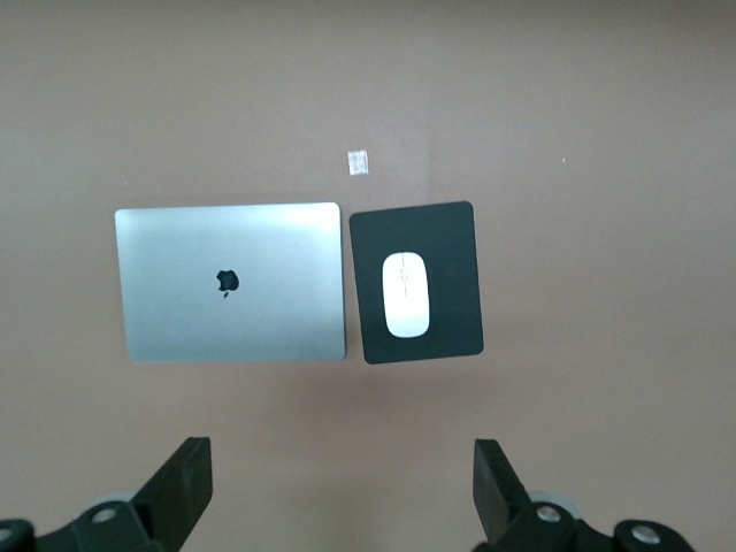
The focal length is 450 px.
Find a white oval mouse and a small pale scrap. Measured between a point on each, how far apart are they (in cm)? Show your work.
White oval mouse: at (405, 270), depth: about 59.3 cm
Small pale scrap: at (357, 158), depth: about 58.0 cm
Difference in the image plane: about 16.0 cm
Depth difference = 59.3 - 58.0 = 1.3 cm
Distance = sqrt(difference in the image plane^2 + depth difference^2) = sqrt(16.0^2 + 1.3^2) = 16.1 cm
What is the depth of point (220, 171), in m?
0.589
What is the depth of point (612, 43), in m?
0.550
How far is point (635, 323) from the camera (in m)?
0.593
